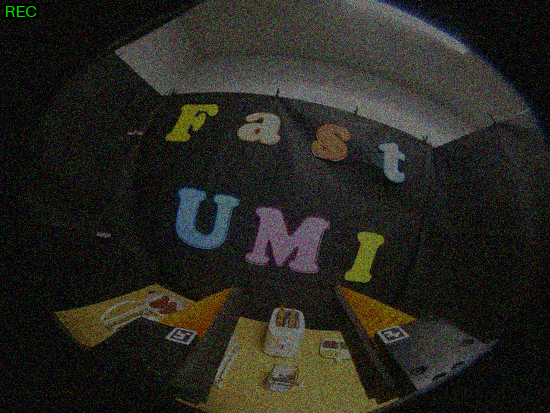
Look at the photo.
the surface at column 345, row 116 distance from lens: 0.950 m
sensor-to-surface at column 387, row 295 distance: 0.787 m
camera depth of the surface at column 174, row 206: 0.885 m
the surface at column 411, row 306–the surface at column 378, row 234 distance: 0.538 m
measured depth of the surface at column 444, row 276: 0.609 m
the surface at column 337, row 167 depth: 0.894 m
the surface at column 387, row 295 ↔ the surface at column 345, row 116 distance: 1.213 m
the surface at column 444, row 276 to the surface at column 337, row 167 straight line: 0.898 m
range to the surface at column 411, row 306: 0.681 m
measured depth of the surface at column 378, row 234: 0.838 m
